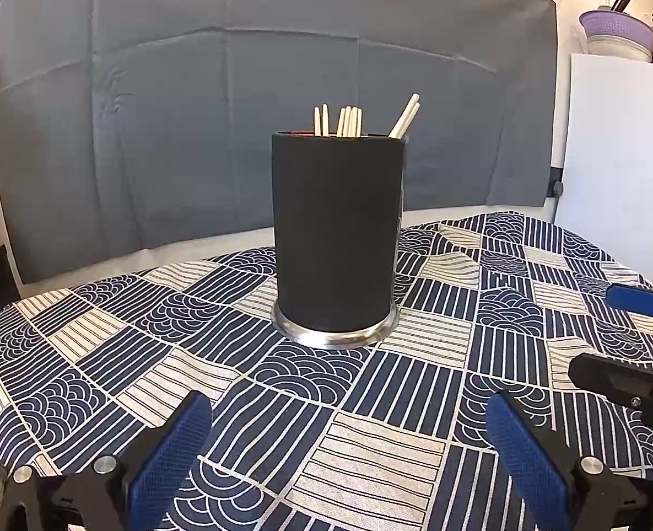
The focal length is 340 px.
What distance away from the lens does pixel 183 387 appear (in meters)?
0.218

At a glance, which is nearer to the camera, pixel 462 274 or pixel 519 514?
pixel 519 514

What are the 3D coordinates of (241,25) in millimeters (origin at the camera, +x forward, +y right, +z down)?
(382, -125, -343)

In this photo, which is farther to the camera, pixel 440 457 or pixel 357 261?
pixel 357 261

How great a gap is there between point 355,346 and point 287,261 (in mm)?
87

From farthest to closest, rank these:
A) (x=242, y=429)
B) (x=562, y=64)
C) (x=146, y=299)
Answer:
(x=562, y=64) > (x=146, y=299) > (x=242, y=429)

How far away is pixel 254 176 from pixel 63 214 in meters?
0.300

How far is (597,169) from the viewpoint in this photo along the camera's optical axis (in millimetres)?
653

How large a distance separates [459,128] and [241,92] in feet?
1.345

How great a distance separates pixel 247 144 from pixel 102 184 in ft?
0.721

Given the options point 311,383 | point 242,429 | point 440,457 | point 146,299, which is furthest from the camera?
point 146,299

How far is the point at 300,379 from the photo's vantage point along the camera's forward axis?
232 mm

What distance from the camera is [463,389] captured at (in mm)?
218

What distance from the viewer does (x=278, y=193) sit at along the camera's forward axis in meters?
0.251

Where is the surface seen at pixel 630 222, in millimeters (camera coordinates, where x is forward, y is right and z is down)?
(584, 744, -132)

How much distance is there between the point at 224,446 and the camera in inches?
6.90

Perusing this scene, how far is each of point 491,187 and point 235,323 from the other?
0.639 metres

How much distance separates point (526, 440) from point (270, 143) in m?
0.483

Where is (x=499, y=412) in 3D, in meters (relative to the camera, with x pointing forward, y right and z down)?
(0.093, 0.057, 0.047)

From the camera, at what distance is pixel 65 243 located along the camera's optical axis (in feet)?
1.307

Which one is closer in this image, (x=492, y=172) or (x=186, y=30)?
(x=186, y=30)

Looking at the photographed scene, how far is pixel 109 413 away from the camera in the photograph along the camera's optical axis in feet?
0.617

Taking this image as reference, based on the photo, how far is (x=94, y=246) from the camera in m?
0.422
